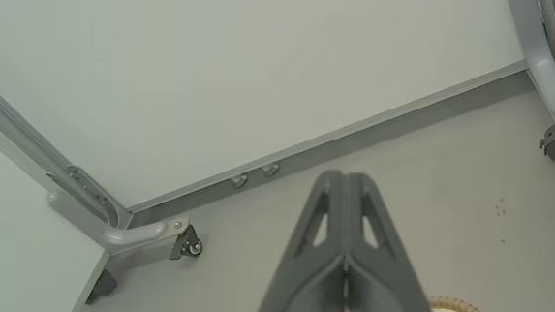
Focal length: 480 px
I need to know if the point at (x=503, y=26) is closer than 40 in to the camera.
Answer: yes
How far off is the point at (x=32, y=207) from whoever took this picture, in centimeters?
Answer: 94.8 cm
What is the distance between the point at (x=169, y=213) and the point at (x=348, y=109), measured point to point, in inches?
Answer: 21.0 in
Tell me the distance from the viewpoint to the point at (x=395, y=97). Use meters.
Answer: 0.862 m
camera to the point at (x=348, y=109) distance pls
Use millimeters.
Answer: 893 mm
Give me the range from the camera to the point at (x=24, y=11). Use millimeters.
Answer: 865 mm
